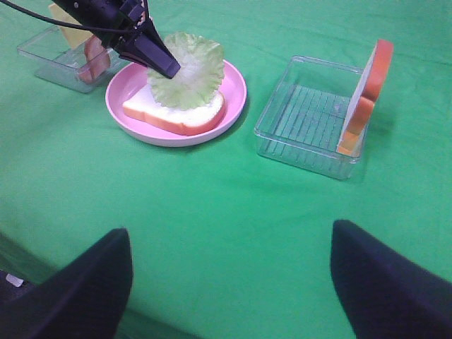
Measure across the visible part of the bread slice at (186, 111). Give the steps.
Actual size: about 14.5 cm
Edges: (123, 105), (223, 115)
Size in pixels = sqrt((223 - 123)^2 + (115 - 105)^2) = 100 px
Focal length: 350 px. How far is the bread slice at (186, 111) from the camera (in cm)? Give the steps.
Depth = focal length * actual size / size in pixels = 350 * 14.5 / 100 = 50.8 cm
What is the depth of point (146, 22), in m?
0.424
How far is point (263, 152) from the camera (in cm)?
47.0
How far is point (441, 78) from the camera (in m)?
0.592
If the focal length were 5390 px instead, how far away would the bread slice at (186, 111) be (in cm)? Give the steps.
Depth = focal length * actual size / size in pixels = 5390 * 14.5 / 100 = 781.5 cm
